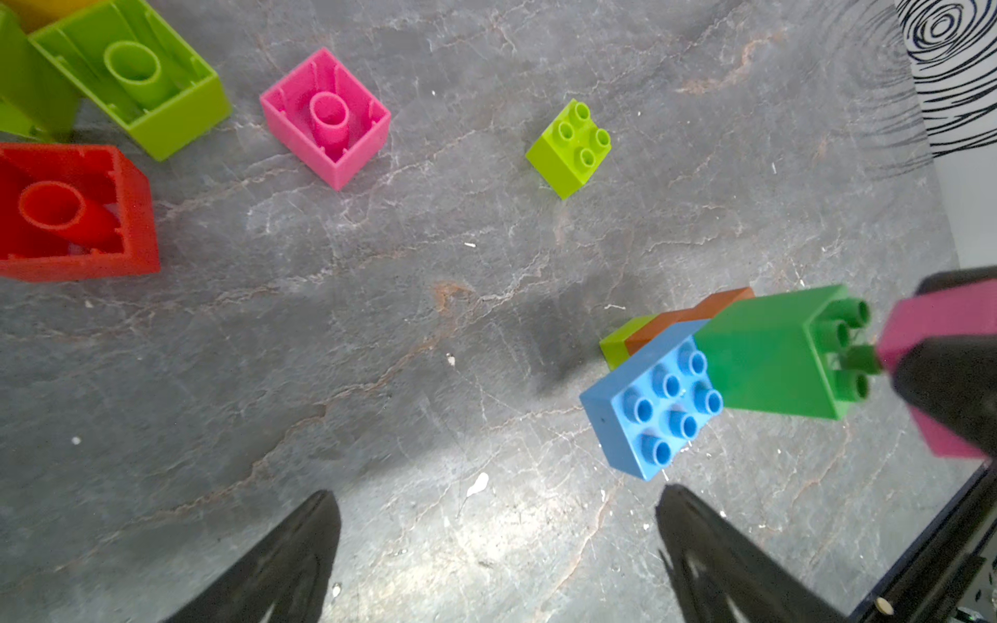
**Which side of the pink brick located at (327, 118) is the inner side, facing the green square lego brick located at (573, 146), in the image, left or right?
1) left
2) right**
2) right

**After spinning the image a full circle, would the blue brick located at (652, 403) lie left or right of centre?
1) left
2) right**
2) right

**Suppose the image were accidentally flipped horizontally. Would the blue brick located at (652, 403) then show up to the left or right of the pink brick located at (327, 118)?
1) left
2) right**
1) left

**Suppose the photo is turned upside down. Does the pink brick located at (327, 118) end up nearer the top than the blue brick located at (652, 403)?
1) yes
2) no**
2) no

